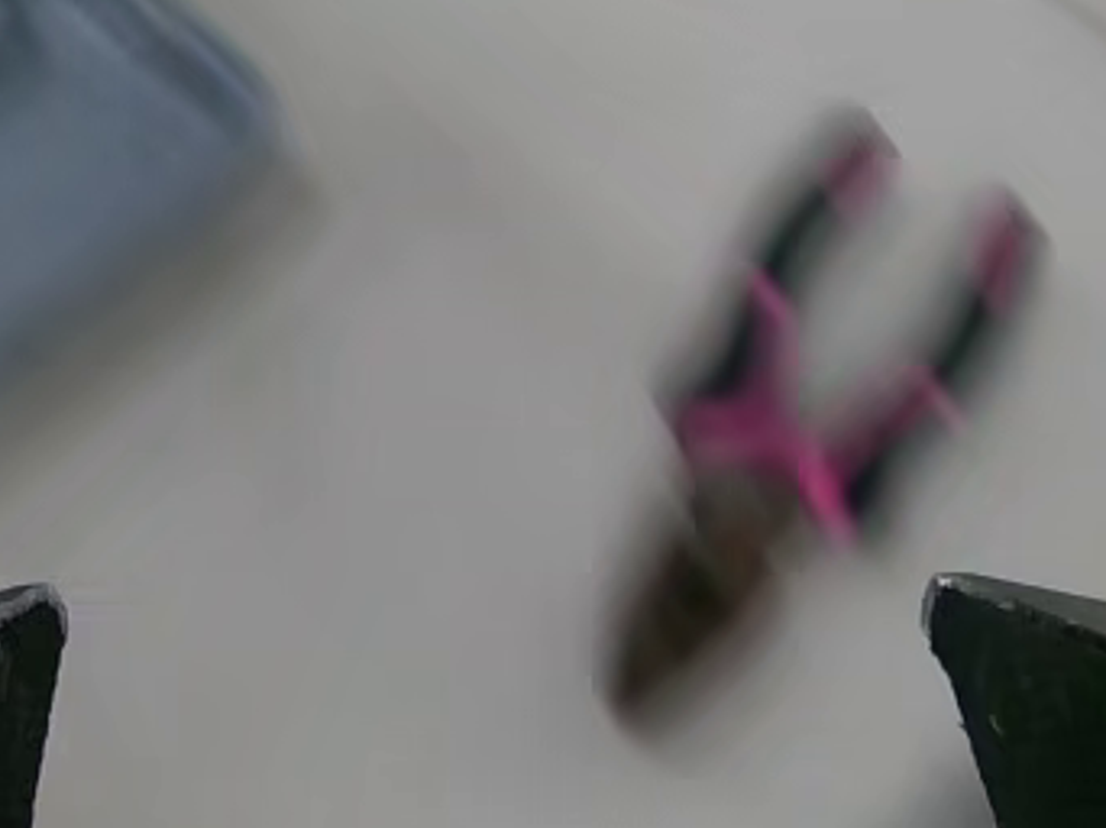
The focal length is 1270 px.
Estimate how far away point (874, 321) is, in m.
0.274
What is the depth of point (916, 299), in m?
0.277
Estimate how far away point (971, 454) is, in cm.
26.3
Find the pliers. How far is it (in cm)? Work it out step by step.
Location: (761, 470)
Endpoints: (690, 386), (885, 496)
Span in pixels = sqrt((885 - 690)^2 + (496 - 386)^2) = 224 px
Actual span ≈ 4.5 cm
Depth = focal length * actual span / span in pixels = 1270 * 4.5 / 224 = 25.5 cm
